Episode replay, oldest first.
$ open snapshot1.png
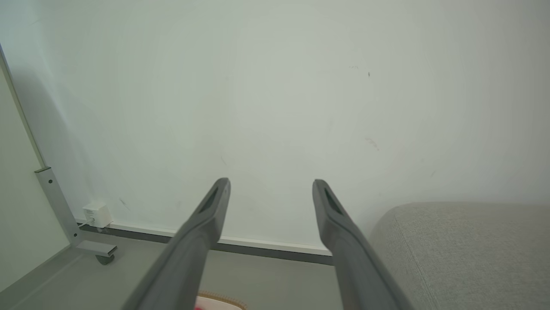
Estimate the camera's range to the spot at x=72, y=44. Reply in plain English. Somewhere near 62.6 centimeters.
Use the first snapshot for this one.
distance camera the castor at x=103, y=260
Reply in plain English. It's about 75.9 centimeters away.
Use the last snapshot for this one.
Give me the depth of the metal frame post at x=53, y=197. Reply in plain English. The camera is 69.0 centimeters from the metal frame post at x=53, y=197.
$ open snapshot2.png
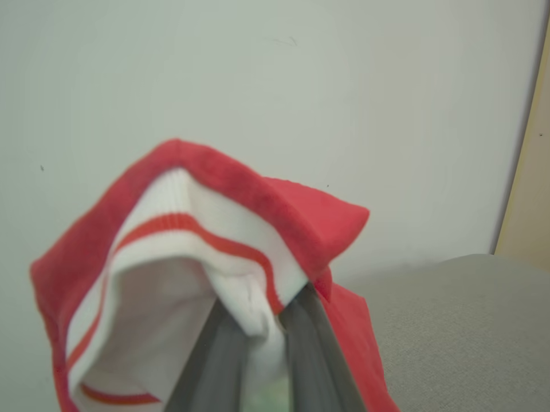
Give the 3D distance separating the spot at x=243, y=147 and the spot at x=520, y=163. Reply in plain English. Straight line: 77.5 centimeters.
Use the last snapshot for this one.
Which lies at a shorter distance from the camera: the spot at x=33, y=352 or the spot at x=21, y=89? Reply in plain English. That's the spot at x=21, y=89.
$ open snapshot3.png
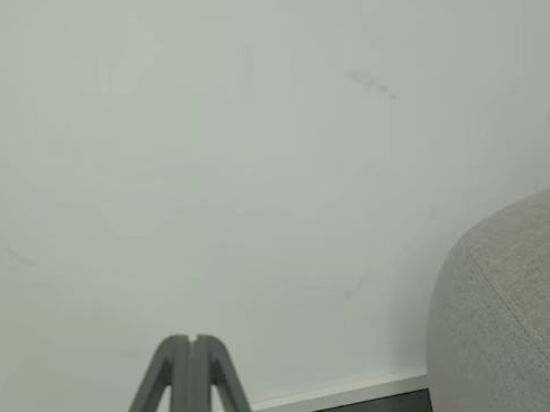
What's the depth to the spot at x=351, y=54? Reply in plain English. It's roughly 55.9 centimeters from the lens.
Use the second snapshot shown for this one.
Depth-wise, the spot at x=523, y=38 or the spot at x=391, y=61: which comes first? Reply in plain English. That would be the spot at x=391, y=61.
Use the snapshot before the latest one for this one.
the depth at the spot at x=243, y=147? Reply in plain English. I'd say 55.2 centimeters.
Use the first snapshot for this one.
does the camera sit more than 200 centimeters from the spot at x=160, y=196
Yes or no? no
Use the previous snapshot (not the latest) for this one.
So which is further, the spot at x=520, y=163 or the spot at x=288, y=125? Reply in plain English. The spot at x=520, y=163.
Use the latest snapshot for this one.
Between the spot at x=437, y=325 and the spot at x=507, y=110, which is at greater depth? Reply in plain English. The spot at x=507, y=110 is farther.
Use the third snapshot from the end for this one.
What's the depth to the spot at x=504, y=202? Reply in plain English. 51.2 centimeters.
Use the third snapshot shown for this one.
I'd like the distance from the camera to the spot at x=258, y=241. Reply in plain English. 62.4 centimeters or so.
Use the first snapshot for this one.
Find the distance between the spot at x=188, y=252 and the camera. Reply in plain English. Around 7.0 centimeters.
